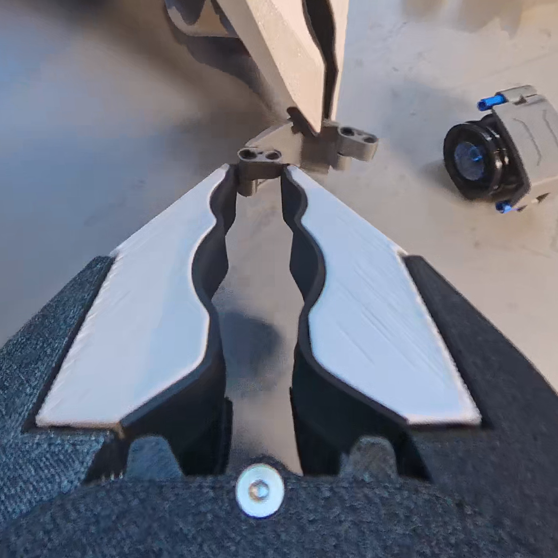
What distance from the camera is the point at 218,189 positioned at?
0.382ft

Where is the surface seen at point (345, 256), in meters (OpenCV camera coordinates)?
(0.015, -0.006, 0.096)

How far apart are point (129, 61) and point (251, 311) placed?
0.410 feet

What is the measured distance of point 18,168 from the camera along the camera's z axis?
0.166 meters

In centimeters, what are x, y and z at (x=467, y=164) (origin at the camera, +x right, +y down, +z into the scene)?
(7.4, -4.6, 16.7)

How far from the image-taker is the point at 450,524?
0.179 feet

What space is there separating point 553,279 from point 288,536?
0.546 feet

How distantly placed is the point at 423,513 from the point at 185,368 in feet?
0.127

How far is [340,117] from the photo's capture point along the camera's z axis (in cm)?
18.3

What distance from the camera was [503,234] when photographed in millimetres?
178

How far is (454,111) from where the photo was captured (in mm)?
188

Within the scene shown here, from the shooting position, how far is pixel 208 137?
0.176 meters

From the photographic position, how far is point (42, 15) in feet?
0.590

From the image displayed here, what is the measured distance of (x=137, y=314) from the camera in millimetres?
82

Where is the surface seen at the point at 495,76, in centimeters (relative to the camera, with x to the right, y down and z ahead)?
(10.2, -9.7, 19.3)
